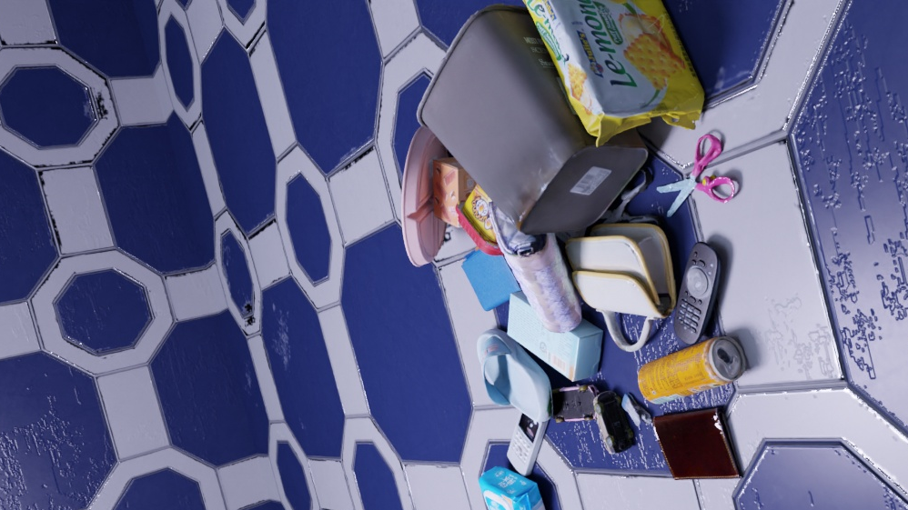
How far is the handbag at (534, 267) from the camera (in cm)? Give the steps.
Edges: (491, 201), (561, 333)
Real span ≈ 20.7 cm
Span in the image = √((561 - 491)² + (333 - 201)²) = 149 px
Focal length ≈ 830 px
Distance = focal length × real span / span in the image = 830 × 20.7 / 149 = 115.3 cm
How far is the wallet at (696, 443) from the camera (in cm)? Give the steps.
Edges: (653, 418), (739, 476)
Real span ≈ 13.6 cm
Span in the image = √((739 - 653)² + (476 - 418)²) = 104 px
Distance = focal length × real span / span in the image = 830 × 13.6 / 104 = 108.5 cm
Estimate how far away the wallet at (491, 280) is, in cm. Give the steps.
Edges: (477, 250), (504, 304)
Real span ≈ 10.0 cm
Span in the image = √((504 - 477)² + (304 - 250)²) = 60 px
Distance = focal length × real span / span in the image = 830 × 10.0 / 60 = 138.3 cm
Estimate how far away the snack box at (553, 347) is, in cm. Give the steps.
Edges: (507, 318), (600, 359)
Real span ≈ 15.5 cm
Span in the image = √((600 - 507)² + (359 - 318)²) = 102 px
Distance = focal length × real span / span in the image = 830 × 15.5 / 102 = 126.1 cm
